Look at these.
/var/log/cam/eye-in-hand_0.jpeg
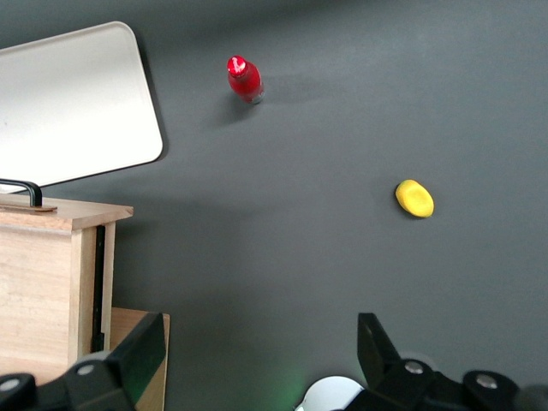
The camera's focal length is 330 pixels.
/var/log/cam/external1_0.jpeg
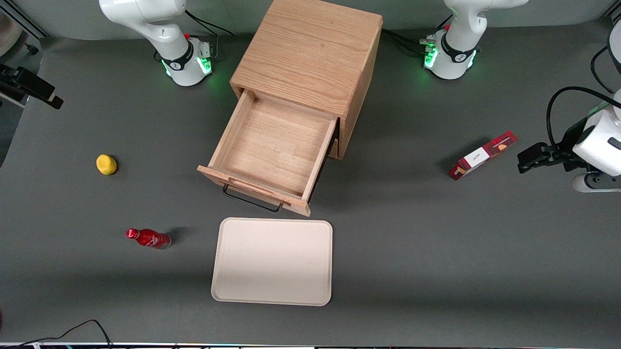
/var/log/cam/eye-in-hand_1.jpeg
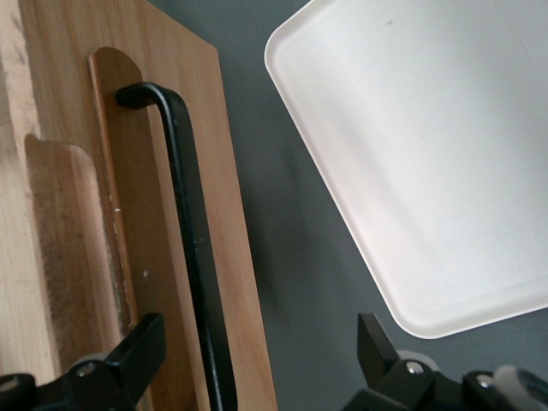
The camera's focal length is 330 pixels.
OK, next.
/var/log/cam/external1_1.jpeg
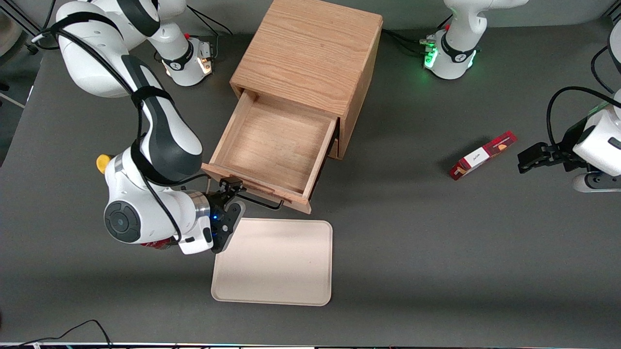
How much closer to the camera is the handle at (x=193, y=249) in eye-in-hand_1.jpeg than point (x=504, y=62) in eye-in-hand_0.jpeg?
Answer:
19.3 inches
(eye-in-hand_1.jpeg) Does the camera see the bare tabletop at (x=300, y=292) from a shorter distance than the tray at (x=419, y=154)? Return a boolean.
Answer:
false
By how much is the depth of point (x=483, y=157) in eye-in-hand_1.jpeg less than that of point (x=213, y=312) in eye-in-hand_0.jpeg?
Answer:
15.7 inches
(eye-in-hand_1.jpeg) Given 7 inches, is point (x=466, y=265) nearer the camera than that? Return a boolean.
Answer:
false
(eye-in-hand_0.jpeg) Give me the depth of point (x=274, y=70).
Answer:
25.2 inches
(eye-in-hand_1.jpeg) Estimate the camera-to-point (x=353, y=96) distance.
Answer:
14.3 inches
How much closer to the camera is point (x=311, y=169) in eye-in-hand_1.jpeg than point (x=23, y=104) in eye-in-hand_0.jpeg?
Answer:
10.6 inches
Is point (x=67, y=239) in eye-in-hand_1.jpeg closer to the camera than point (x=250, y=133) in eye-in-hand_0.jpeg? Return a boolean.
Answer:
true
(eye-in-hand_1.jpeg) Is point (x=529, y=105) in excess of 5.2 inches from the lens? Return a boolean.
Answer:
true
